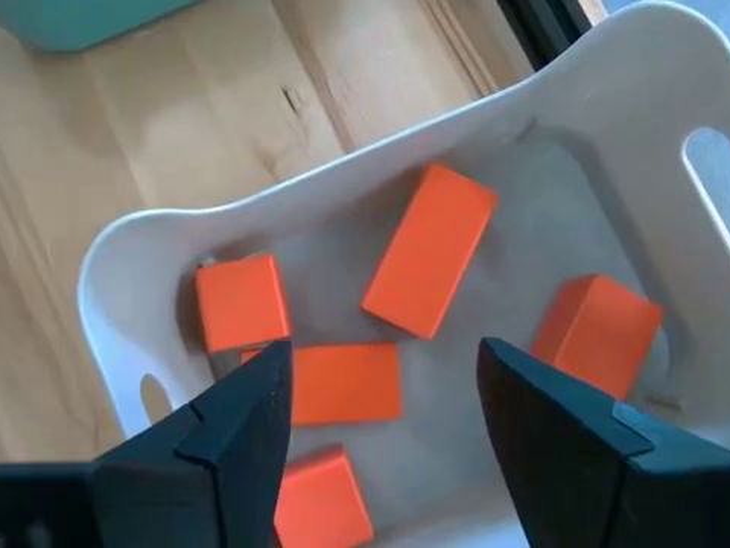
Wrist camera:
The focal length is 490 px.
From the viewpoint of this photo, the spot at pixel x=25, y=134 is 0.213 m away.
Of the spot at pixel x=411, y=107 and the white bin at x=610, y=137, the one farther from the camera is the spot at pixel x=411, y=107.
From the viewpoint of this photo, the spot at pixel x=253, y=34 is 0.229 m away.
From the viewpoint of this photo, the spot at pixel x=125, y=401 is 0.124 m away.
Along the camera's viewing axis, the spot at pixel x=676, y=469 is 0.054 m out.
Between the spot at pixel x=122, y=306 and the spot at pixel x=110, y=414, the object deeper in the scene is the spot at pixel x=110, y=414.
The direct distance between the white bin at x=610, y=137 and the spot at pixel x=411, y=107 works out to 0.085 m.
